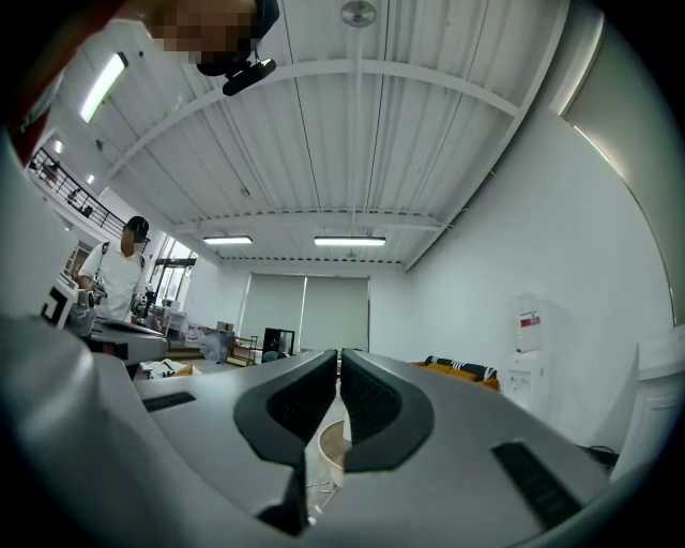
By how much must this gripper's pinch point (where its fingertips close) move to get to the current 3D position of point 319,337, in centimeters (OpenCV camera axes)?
(-58.9, 151.8, 358.6)

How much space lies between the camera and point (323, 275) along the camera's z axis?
13.379 feet

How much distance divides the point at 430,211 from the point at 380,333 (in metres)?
2.759

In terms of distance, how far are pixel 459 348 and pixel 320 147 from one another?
3026mm

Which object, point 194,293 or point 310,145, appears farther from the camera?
point 194,293

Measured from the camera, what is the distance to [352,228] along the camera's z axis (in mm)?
2567

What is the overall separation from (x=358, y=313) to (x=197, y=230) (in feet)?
12.902

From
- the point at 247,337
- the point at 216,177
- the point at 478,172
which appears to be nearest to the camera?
the point at 478,172

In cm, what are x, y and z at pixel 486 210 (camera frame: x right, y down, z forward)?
(168.8, -73.6, 148.6)

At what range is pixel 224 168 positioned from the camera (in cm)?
158.6

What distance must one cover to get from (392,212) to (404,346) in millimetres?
2919

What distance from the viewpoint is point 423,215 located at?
231.3 centimetres

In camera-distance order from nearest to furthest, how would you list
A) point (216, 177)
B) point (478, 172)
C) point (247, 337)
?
point (478, 172)
point (216, 177)
point (247, 337)

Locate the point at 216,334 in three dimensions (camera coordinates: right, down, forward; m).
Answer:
(-2.912, 1.424, 2.996)

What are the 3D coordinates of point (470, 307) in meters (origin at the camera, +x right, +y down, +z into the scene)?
(1.622, 0.458, 1.752)

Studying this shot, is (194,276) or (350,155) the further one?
(194,276)

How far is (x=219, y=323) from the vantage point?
3.494 meters

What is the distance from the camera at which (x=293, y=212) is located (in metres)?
2.413

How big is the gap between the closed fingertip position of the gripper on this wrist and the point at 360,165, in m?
2.003

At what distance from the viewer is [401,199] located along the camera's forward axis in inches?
81.99

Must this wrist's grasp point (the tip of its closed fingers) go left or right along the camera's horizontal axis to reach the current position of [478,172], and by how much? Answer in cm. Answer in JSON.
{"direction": "right", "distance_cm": 152.0}

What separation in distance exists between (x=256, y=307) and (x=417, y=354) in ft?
13.220

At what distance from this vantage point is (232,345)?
10.687 feet

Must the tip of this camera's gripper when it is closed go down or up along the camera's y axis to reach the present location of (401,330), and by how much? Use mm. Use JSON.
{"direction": "down", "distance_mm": 1307}

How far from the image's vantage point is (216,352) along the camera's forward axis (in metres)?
2.857

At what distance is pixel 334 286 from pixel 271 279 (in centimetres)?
172.2

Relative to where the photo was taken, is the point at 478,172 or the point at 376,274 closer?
the point at 478,172
